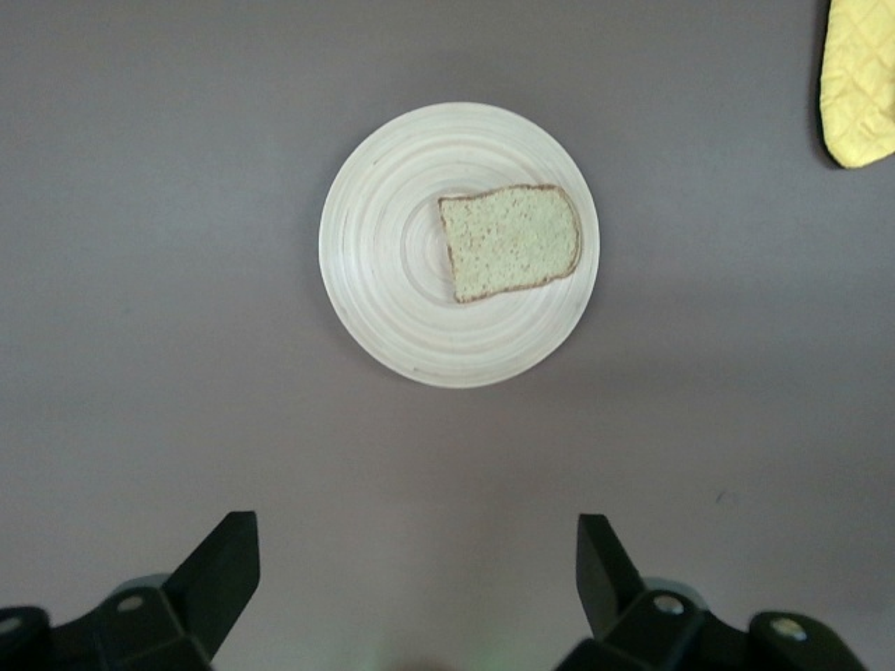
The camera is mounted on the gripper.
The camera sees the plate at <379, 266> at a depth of 61.0 cm.
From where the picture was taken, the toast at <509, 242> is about 59.4 cm away.
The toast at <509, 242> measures 14.5 cm across.
